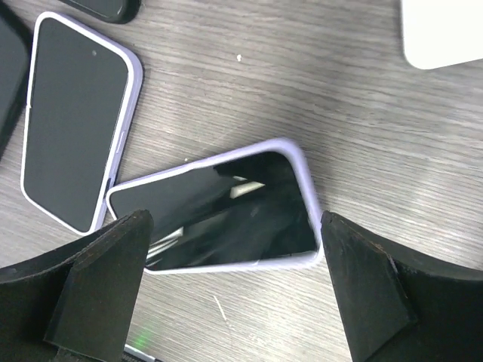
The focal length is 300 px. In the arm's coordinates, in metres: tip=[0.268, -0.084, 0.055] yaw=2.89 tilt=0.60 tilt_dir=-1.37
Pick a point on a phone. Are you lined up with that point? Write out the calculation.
Phone: pixel (86, 78)
Where the gripper would land if lowered straight down: (252, 193)
Error right in the image ≈ -0.108 m
Error up in the image ≈ 0.066 m
Image right, in the arm's axes = (cos(yaw), sin(yaw)) = (cos(2.89), sin(2.89)) = (-0.969, 0.249)
Image up, in the arm's axes = (-sin(yaw), cos(yaw)) = (-0.249, -0.969)
Move = error right * image right + error up * image up = -0.108 * (-0.969, 0.249) + 0.066 * (-0.249, -0.969) = (0.088, -0.091) m
New position = tip + move = (0.268, -0.084) + (0.088, -0.091) = (0.356, -0.175) m
Length of the move = sqrt(0.088^2 + (-0.091)^2) = 0.127 m
Lined up (within 0.02 m)? 0.127 >= 0.02, so no
